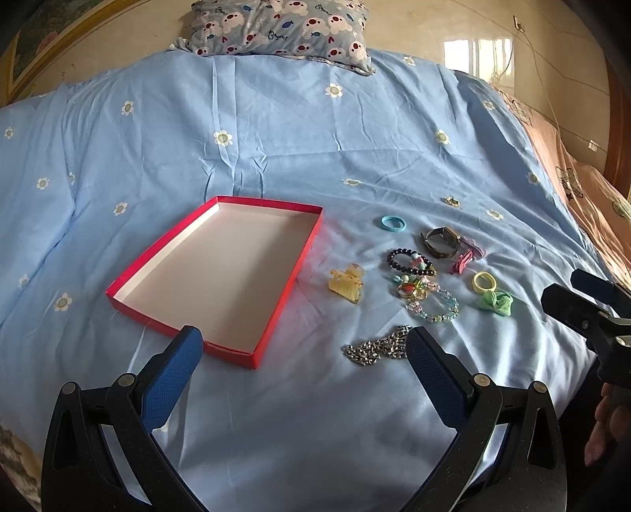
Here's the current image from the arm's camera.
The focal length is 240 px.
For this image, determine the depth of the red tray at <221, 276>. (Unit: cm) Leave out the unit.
30.0
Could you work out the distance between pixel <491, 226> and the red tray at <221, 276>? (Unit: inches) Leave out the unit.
18.1
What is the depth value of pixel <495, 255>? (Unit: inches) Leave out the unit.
11.9
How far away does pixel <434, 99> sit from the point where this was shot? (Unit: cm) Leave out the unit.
54.8
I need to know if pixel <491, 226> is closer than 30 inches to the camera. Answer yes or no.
yes
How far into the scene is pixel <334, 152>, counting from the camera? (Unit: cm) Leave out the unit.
56.4
